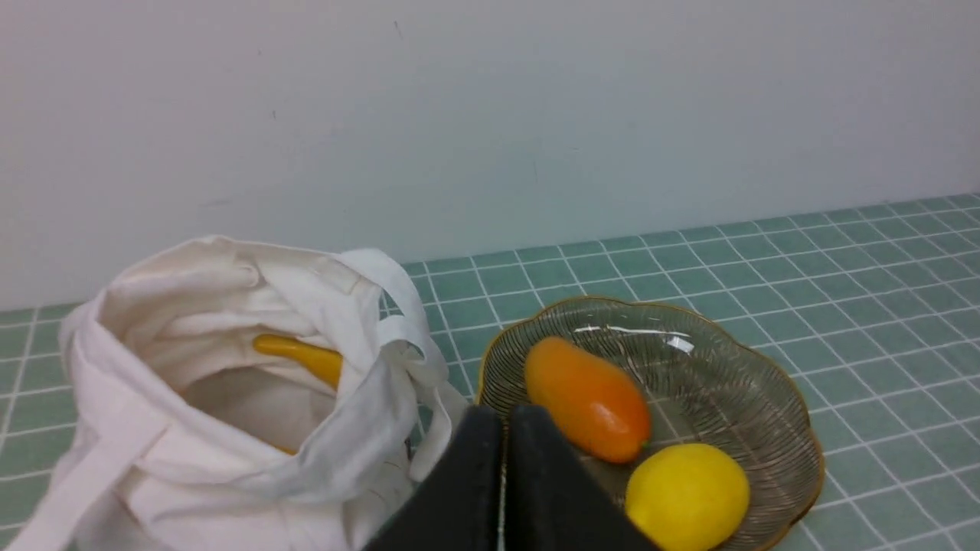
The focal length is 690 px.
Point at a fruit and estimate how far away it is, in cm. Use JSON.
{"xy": [590, 396], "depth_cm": 48.4}
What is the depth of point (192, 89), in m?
0.52
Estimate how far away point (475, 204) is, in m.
0.67
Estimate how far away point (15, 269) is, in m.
0.57
